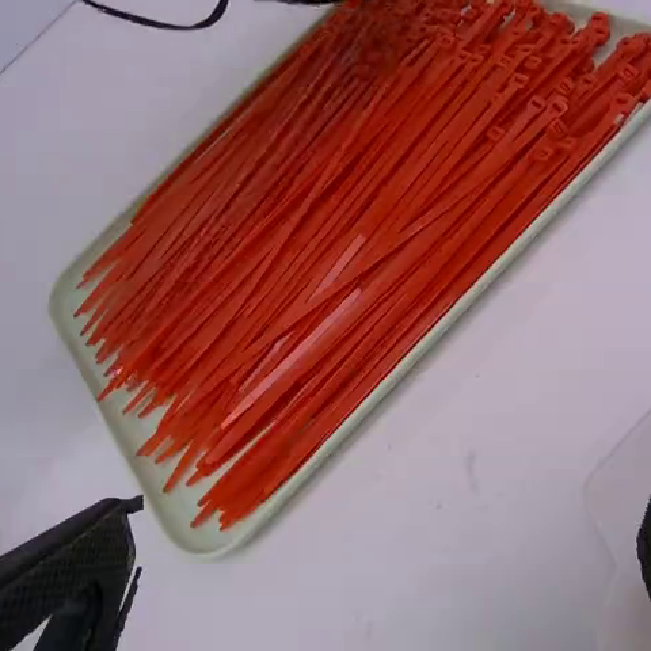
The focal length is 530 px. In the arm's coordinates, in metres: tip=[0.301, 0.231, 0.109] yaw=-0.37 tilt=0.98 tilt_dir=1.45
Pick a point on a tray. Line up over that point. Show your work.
Tray: at (175, 507)
Spot straight below the gripper: (517, 572)
Offset right in the image ≈ -0.175 m
Offset up in the image ≈ 0.035 m
Image right, in the arm's axes = (cos(yaw), sin(yaw)) = (cos(-0.37), sin(-0.37)) = (0.932, -0.362)
Image up, in the arm's axes = (-sin(yaw), cos(yaw)) = (0.362, 0.932)
Move = offset right × image right + offset up × image up = -0.175 × (0.932, -0.362) + 0.035 × (0.362, 0.932) = (-0.150, 0.096) m
New position = tip + move = (0.301, 0.231) + (-0.150, 0.096) = (0.151, 0.327) m
Length of the move = √((-0.150)² + 0.096²) = 0.178 m
Lined up already (within 0.02 m)? 0.178 ≥ 0.02, so no
